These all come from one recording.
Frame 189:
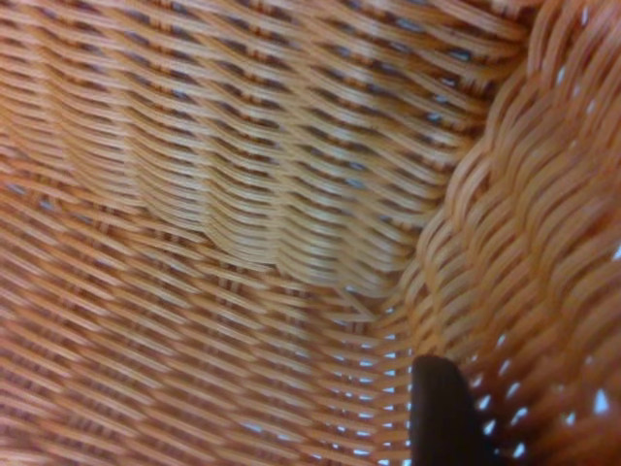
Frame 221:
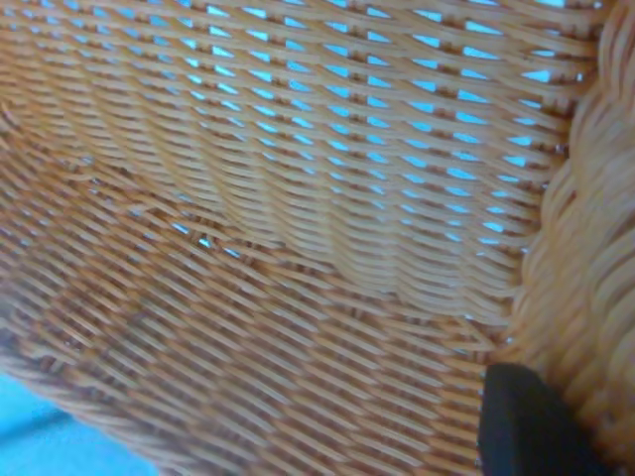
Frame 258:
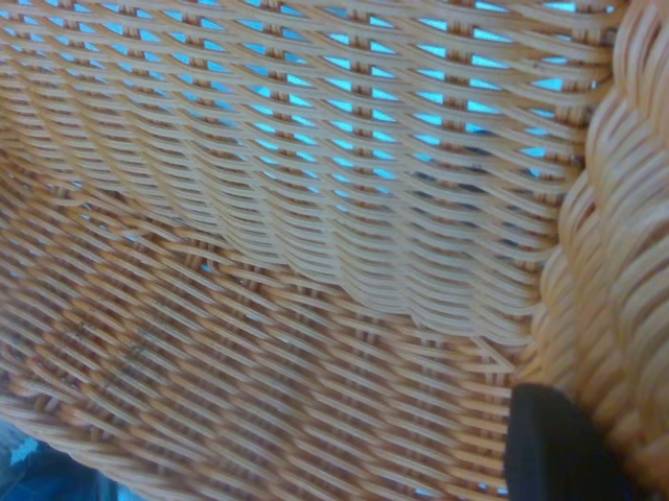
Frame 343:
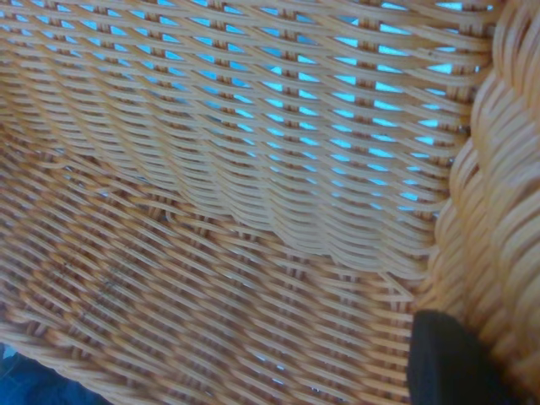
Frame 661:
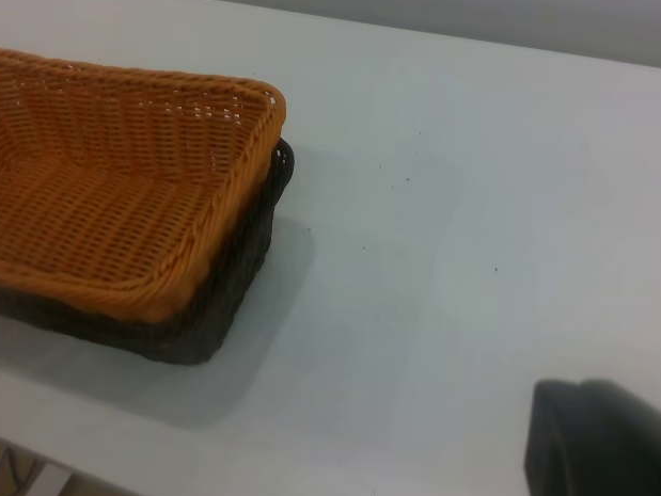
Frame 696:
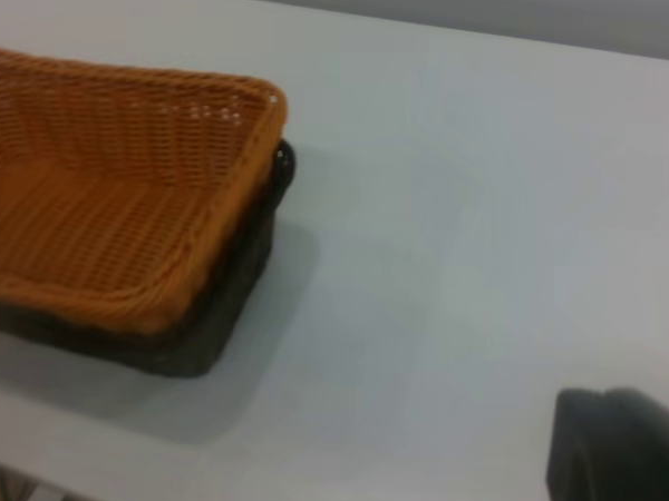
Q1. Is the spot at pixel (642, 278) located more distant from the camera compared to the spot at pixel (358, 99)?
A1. no

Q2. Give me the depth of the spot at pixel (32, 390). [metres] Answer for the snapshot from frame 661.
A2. 0.431 m

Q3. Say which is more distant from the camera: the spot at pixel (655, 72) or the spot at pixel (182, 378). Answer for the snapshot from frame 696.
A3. the spot at pixel (655, 72)

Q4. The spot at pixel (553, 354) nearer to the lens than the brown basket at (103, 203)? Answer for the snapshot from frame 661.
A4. yes

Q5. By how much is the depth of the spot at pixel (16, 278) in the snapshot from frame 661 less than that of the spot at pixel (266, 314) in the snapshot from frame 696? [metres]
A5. 0.111 m

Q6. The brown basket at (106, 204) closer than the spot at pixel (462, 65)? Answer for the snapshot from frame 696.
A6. yes

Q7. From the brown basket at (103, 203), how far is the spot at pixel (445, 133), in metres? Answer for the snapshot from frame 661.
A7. 0.296 m

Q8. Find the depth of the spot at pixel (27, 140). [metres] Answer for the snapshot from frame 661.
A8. 0.542 m

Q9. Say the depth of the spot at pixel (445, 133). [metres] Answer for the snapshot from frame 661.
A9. 0.576 m

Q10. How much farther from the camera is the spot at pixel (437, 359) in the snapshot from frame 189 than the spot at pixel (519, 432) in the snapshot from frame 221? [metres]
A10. 0.023 m

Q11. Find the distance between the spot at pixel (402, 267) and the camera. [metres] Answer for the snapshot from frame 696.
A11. 0.485 m

